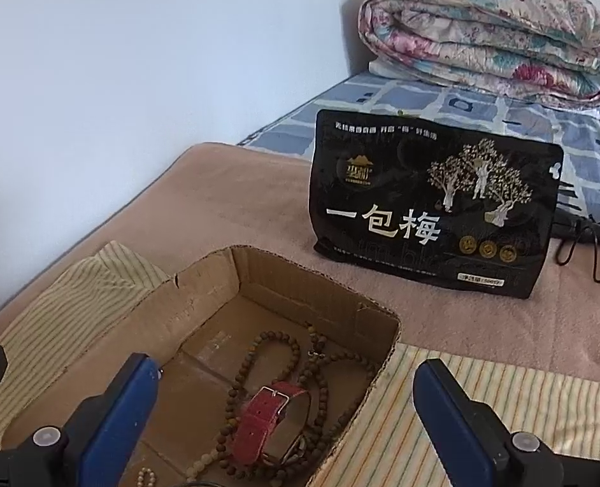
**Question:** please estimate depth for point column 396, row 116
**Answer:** 33.5 cm.

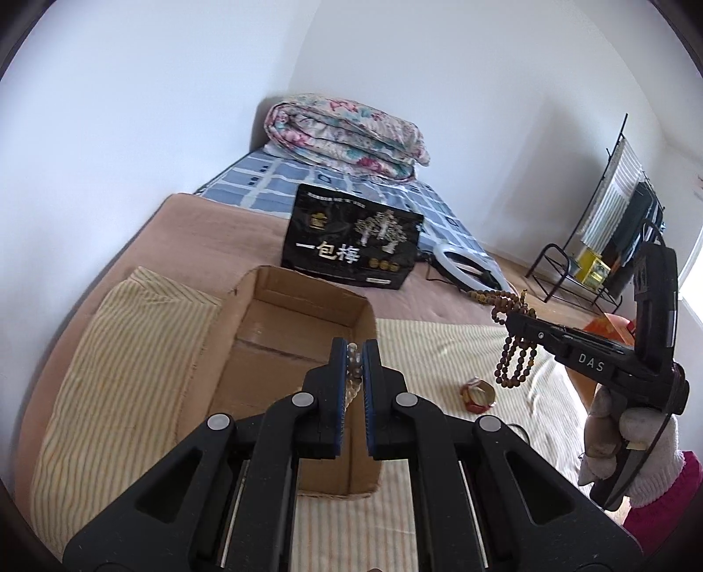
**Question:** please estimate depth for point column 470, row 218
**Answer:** 185.5 cm.

